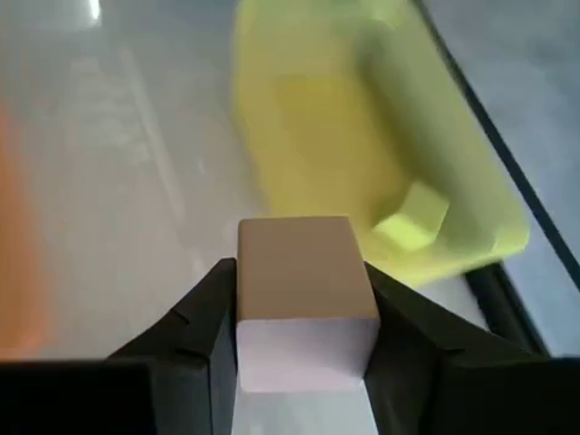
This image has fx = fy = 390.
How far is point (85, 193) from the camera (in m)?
0.227
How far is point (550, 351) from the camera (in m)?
0.263
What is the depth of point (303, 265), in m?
0.090
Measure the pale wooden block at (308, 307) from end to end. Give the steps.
Actual span: about 4.1 cm
Endpoints: (308, 218), (308, 389)
Apparent span = 389 - 218 = 171 px
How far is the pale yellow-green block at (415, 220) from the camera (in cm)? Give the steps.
Actual span: about 4.0 cm
Endpoints: (395, 244), (438, 195)
Apparent span = sqrt((438 - 395)^2 + (244 - 195)^2) = 65 px
Distance = focal length * actual span / apparent span = 390 * 4.0 / 65 = 24.0 cm
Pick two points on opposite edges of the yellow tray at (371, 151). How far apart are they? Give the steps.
Actual span: about 12.9 cm
Endpoints: (258, 167), (463, 99)
Apparent span = sqrt((463 - 258)^2 + (167 - 99)^2) = 216 px
